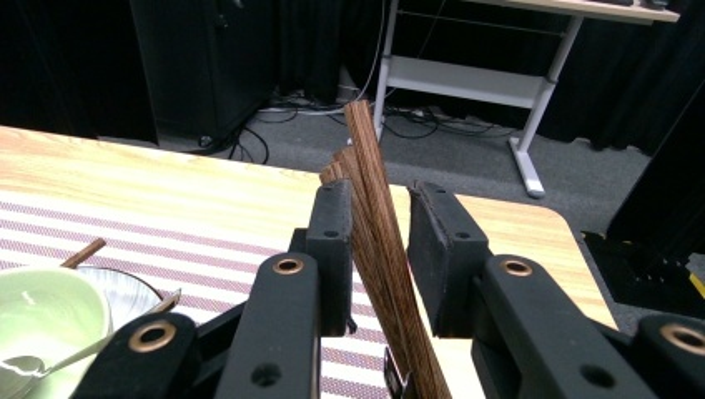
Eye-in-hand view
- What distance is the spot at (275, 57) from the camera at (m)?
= 1.92
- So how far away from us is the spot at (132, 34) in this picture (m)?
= 1.15
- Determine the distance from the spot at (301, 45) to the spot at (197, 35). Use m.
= 0.75
